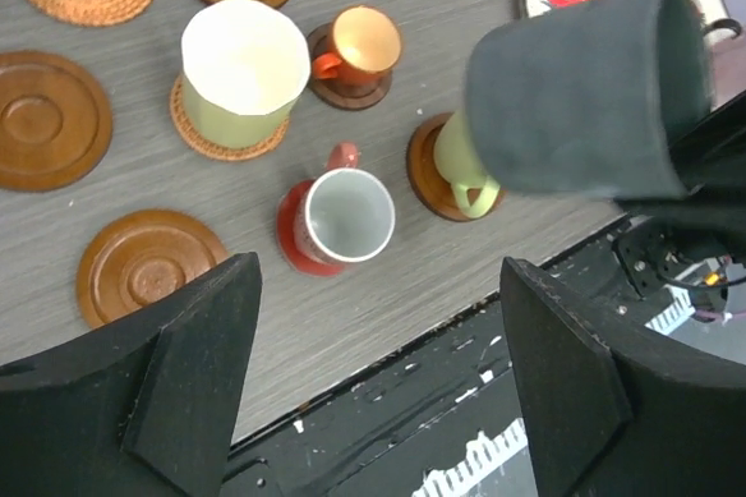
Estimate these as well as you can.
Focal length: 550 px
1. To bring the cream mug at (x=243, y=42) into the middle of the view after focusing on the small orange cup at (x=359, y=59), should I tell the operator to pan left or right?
Left
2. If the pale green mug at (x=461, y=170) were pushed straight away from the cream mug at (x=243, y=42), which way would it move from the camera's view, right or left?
Right
